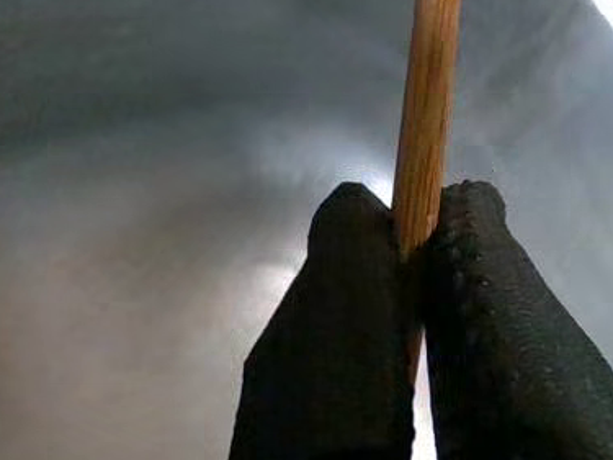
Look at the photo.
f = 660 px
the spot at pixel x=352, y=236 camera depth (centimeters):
8
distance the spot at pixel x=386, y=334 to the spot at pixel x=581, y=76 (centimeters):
27
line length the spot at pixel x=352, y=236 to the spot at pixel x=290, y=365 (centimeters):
2
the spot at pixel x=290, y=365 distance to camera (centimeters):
7
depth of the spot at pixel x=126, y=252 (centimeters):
30
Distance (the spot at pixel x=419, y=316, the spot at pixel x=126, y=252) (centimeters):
23
